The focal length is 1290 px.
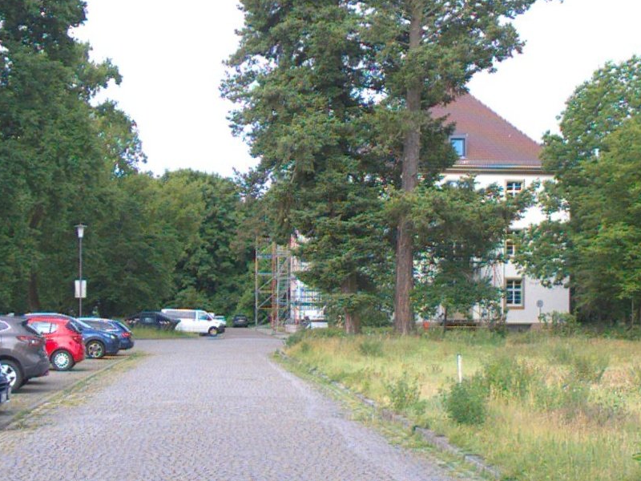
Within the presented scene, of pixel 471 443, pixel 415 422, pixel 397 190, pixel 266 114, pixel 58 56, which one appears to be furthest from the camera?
pixel 58 56

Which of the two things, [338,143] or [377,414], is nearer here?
[377,414]

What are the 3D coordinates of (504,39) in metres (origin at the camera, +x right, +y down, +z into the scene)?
(7.93, -8.23, 56.50)

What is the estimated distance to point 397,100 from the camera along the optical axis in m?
58.2

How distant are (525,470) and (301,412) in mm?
9339

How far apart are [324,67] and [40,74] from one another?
677 inches

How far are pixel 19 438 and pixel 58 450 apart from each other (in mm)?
2303

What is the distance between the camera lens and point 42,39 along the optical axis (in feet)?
240

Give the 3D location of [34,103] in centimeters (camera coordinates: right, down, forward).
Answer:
(-1627, -741, 7378)

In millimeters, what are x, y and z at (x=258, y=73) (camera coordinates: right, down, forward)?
(-3108, -7888, 64595)

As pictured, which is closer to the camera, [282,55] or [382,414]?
[382,414]

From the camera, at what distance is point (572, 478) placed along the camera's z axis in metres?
11.1

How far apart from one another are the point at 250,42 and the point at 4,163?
46.7 feet

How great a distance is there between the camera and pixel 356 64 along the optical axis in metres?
60.6

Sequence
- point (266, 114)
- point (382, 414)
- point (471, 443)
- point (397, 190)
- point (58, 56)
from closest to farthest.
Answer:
1. point (471, 443)
2. point (382, 414)
3. point (397, 190)
4. point (266, 114)
5. point (58, 56)

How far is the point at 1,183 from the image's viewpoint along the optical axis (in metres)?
64.9

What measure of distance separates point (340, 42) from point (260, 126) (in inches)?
274

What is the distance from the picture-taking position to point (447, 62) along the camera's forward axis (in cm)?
5467

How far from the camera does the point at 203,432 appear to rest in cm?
1716

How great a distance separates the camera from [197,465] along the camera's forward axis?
13.3m

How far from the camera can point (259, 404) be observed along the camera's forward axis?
22955 mm

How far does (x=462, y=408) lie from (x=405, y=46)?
4500 cm
